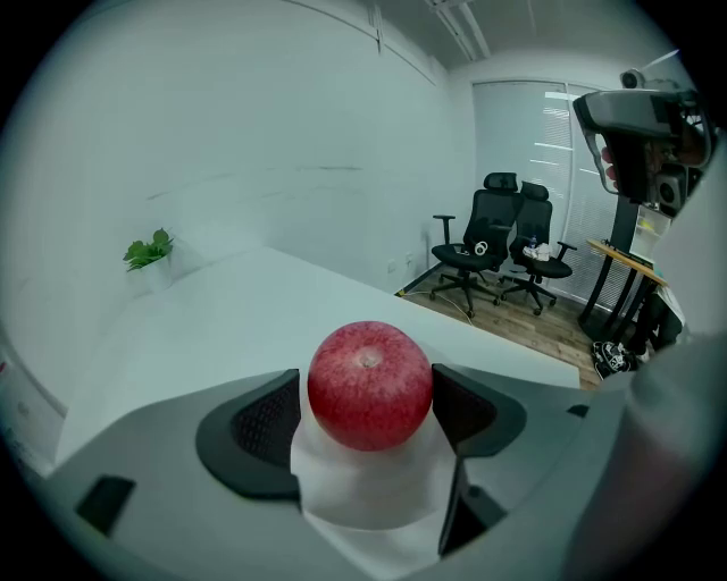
(1) Nearer to camera: the apple at (x=369, y=386), or pixel (x=340, y=234)?
Solution: The apple at (x=369, y=386).
(2) Checking: how far is pixel (x=306, y=343) from my camera right now?
Solution: 206mm.
(3) What depth does the camera see pixel (x=428, y=161) at?
Solution: 1237mm.
(4) What is the depth value of pixel (x=406, y=175)?
Solution: 1106mm.
(5) closer one? pixel (x=452, y=196) / pixel (x=267, y=219)
Solution: Pixel (x=267, y=219).
